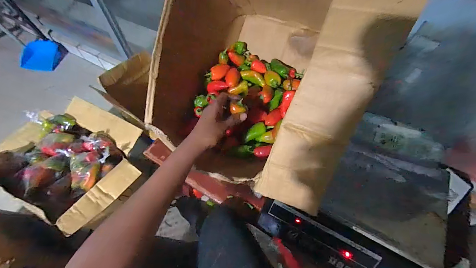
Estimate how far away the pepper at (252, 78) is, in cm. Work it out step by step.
Edges: (240, 71), (265, 83)
Real span: about 7.7 cm
Span in pixels = sqrt((265 - 240)^2 + (83 - 71)^2) = 28 px
Focal length: about 210 px
Depth = focal length * real span / span in pixels = 210 * 7.7 / 28 = 57.8 cm
